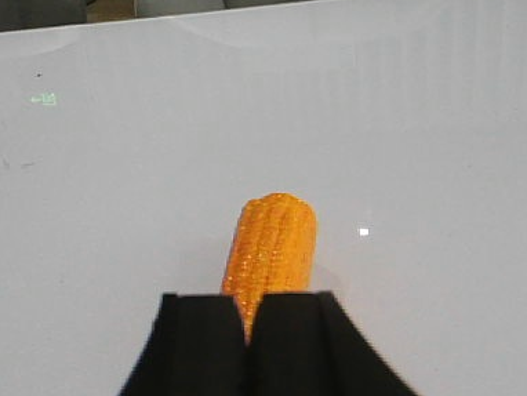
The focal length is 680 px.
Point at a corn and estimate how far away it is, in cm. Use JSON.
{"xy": [272, 243], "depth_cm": 35.8}
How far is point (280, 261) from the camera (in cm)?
34.6
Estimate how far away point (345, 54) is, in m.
0.696
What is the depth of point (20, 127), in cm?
63.4
